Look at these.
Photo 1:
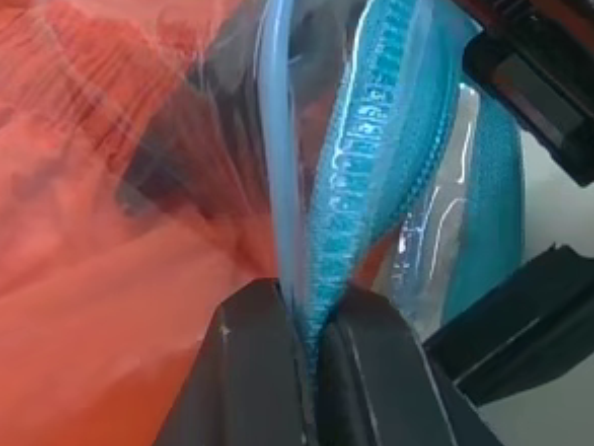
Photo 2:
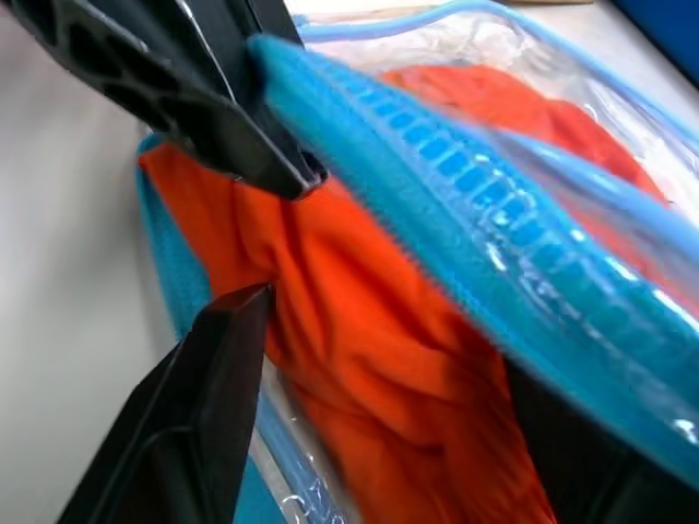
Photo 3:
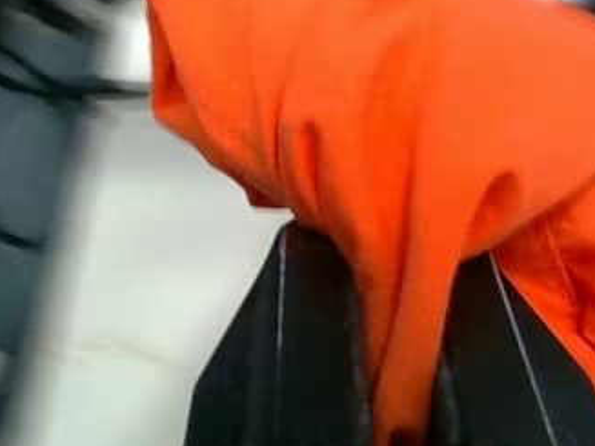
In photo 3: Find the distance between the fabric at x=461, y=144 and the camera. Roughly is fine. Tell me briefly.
From where the picture was taken, the fabric at x=461, y=144 is about 3 in away.
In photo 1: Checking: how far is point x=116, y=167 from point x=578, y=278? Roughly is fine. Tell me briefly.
A string stretched from point x=116, y=167 to point x=578, y=278 would measure 3 in.
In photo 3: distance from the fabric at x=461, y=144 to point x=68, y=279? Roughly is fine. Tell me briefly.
The real-world distance between the fabric at x=461, y=144 and point x=68, y=279 is approximately 11 in.
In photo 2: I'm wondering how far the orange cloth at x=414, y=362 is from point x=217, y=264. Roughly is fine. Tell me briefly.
A straight line from point x=217, y=264 to the orange cloth at x=414, y=362 would be 2 in long.
